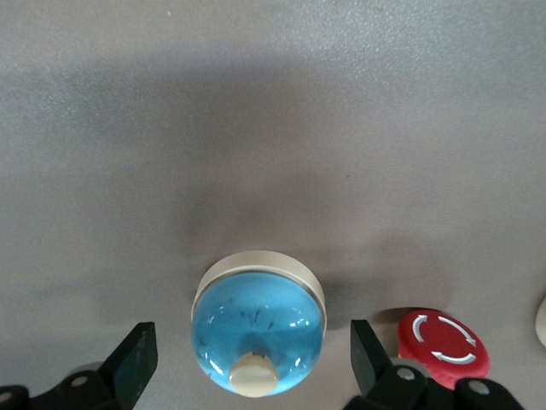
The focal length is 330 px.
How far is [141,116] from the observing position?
0.133 m

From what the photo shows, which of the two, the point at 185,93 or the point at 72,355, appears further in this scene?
the point at 72,355

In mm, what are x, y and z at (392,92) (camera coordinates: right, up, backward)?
(45, 44, -127)

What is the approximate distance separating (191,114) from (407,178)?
0.305ft

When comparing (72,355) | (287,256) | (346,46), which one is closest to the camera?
(346,46)

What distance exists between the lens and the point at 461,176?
5.46 inches

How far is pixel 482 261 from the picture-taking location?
154mm

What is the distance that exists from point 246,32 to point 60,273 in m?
0.142

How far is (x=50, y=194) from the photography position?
0.478ft

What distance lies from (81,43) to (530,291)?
0.225m

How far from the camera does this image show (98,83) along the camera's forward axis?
0.128 metres

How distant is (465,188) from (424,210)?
19 mm

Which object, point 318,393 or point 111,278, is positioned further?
point 318,393

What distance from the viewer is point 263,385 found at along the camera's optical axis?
127 mm

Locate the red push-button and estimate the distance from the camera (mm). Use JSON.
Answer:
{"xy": [443, 341], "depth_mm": 146}

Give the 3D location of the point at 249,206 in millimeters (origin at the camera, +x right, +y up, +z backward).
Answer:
(-11, 0, -146)

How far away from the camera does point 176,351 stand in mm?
178

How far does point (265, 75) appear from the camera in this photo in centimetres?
12.6
